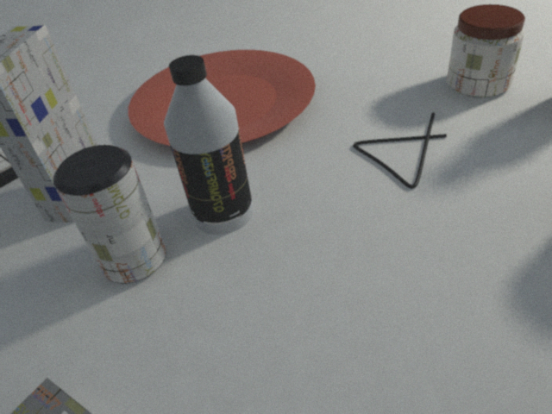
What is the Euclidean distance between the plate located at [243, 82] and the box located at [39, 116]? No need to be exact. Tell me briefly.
Just about 33cm.

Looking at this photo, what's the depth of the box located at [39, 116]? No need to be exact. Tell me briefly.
Roughly 48cm from the viewpoint.

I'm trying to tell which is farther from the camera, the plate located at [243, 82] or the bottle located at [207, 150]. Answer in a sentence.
I'd go with the plate.

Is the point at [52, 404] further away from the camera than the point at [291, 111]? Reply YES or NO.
NO

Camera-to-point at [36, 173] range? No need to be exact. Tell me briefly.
Roughly 49cm from the viewpoint.

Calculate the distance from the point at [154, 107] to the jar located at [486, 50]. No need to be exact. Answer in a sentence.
They're about 44cm apart.

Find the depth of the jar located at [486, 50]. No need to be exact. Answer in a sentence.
The camera is 59cm from the jar located at [486, 50].

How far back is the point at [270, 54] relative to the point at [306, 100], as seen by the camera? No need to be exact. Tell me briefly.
by 11cm

